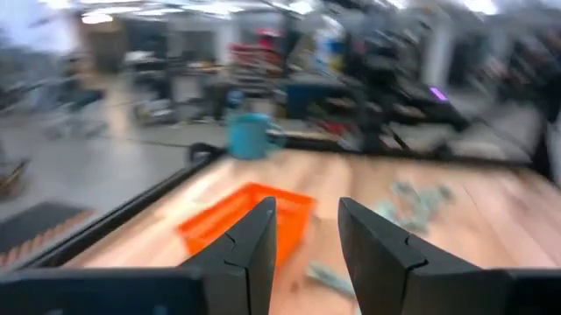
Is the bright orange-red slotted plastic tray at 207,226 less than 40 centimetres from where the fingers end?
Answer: Yep
